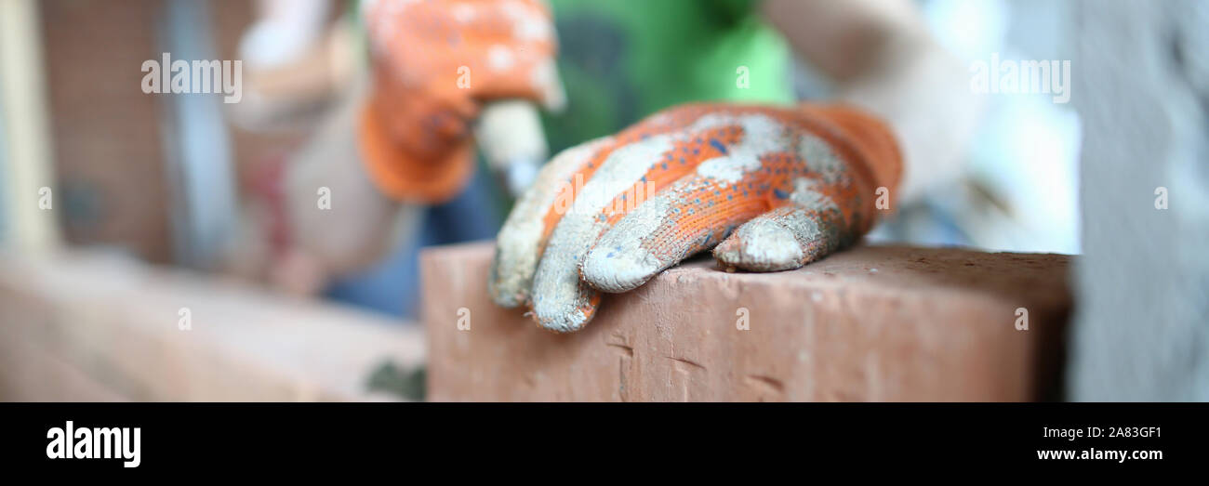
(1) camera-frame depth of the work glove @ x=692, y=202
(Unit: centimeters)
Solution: 36.7 cm
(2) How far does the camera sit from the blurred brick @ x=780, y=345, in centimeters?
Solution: 33.5 cm
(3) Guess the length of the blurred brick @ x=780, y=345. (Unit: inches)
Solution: 9.0 in
